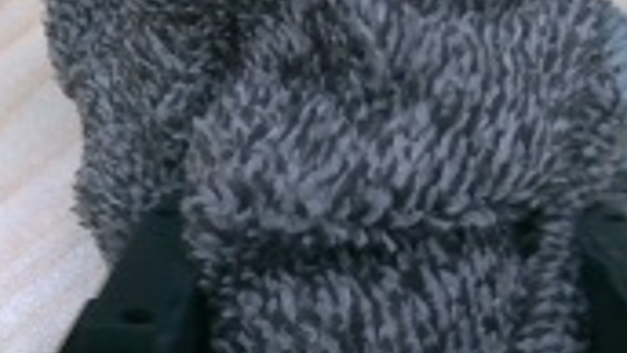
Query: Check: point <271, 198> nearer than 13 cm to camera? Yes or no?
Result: yes
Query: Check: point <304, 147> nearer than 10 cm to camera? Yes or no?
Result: yes
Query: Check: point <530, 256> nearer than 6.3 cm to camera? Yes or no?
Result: no
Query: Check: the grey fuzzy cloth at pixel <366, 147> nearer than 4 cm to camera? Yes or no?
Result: no
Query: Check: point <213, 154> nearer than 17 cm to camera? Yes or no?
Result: yes
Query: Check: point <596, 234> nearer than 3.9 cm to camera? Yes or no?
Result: no
